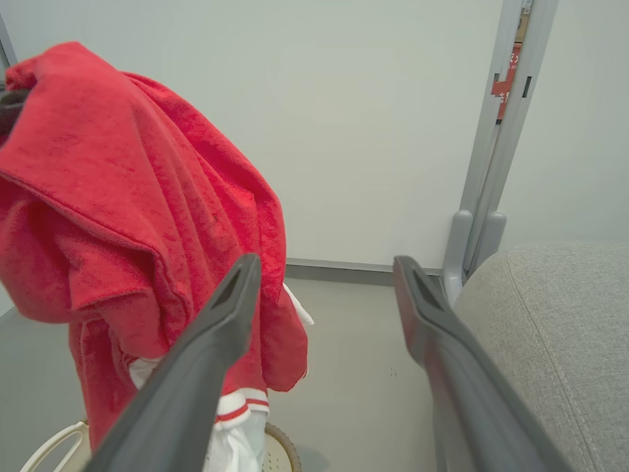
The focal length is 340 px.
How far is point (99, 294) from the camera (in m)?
0.13
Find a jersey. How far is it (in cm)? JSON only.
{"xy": [117, 197], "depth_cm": 13.7}
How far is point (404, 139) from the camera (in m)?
0.65
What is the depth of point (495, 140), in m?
0.64
